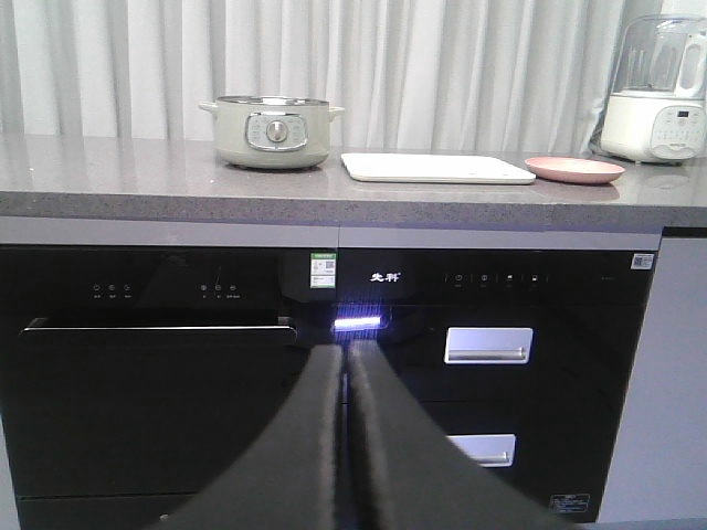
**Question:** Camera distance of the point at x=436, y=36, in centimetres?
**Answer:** 144.1

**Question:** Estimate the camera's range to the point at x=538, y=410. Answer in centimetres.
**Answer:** 109.7

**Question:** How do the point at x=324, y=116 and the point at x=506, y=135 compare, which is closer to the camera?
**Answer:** point at x=324, y=116

